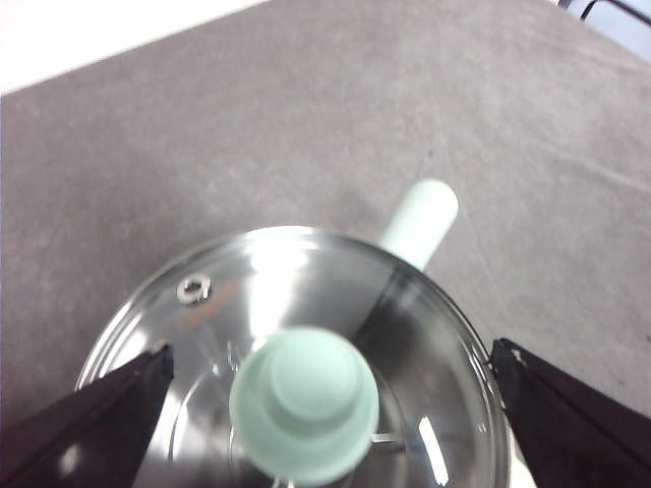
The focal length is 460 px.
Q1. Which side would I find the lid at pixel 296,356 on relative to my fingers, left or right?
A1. For the lid at pixel 296,356, it's left.

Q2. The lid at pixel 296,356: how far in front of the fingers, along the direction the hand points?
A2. Around 0.6 in forward.

